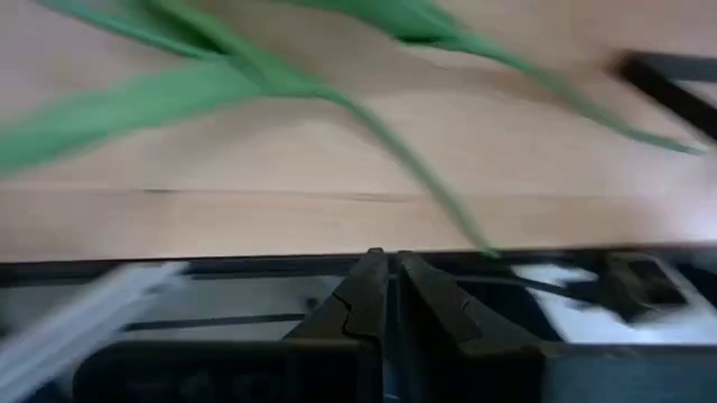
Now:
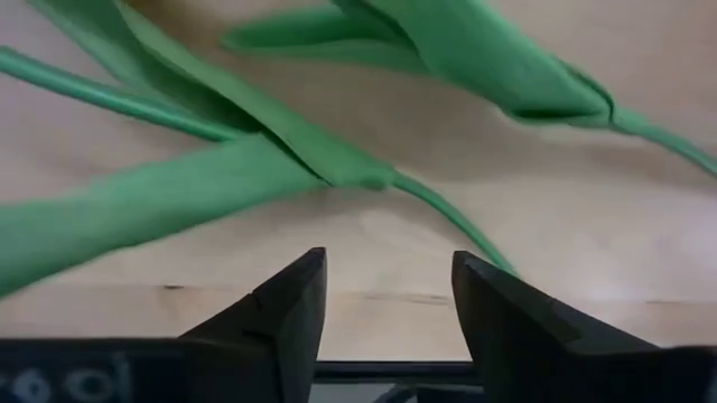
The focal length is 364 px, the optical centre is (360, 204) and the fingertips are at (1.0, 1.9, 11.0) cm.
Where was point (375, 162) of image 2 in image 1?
[310, 78]
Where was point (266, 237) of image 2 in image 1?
[227, 144]
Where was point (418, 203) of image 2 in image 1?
[347, 112]
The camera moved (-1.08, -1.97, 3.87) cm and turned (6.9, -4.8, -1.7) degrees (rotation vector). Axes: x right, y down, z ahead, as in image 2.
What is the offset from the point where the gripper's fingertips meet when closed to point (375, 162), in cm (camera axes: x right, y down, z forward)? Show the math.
In image 1: (310, 78)
Lens distortion: small
With the camera's turn undone = (310, 78) rotated by (-6.9, 4.8, 1.7) degrees = (345, 125)
Parallax in y = 125 − 162 = -37 px
Pixels from centre = 125 − 204 = -79 px
Depth = (focal length × move down − pixels from centre × move ahead) / parallax = (364 × (-1.97) − (-79) × 3.87) / (-37) = (-717.08 − (-305.73)) / (-37) = -411.35 / (-37) = 11.1 cm
Right of the camera = (x − centre x) × depth / focal length = (375 − 360) × 11.1 / 364 = 0.5 cm
Down from the camera = (y − centre y) × depth / focal length = (162 − 204) × 11.1 / 364 = -1.3 cm
Offset = (right, down, depth) − fingertips = (0.5, -1.3, 11.1) − (1.0, 1.9, 11.0) = (-0.5, -3.2, 0.1) cm
Between the fingers? no
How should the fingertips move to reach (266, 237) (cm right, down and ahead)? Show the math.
In image 1: (227, 144)
Lens distortion: small
With the camera's turn undone = (227, 144) rotated by (-6.9, 4.8, 1.7) degrees = (263, 186)
Parallax in y = 186 − 237 = -51 px
Pixels from centre = 186 − 204 = -18 px
Depth = (focal length × move down − pixels from centre × move ahead) / parallax = (364 × (-1.97) − (-18) × 3.87) / (-51) = (-717.08 − (-69.66)) / (-51) = -647.42 / (-51) = 12.7 cm
Right of the camera = (x − centre x) × depth / focal length = (266 − 360) × 12.7 / 364 = -3.3 cm
Down from the camera = (y − centre y) × depth / focal length = (237 − 204) × 12.7 / 364 = 1.2 cm
Offset = (right, down, depth) − fingertips = (-3.3, 1.2, 12.7) − (1.0, 1.9, 11.0) = (-4.3, -0.7, 1.7) cm
Between the fingers? no
